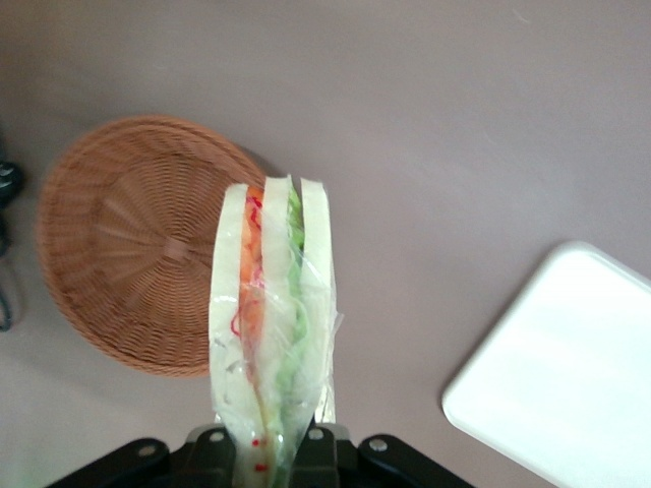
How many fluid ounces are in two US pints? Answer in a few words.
32 US fluid ounces.
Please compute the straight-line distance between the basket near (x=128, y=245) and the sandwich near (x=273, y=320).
414 mm
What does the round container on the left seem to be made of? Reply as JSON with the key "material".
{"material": "woven wicker"}
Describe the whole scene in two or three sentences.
A black gripper at the bottom edge holds a sandwich in clear wrapping over a plain greyish surface. A round brown basket is on the left, and a white, flat-looking object with rounded corners is on the right. Part of something black with a cable shows at the left edge.
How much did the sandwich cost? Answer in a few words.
Can't tell from the photo.
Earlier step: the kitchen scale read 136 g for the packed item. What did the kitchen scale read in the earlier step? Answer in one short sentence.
The scale read 136 g.
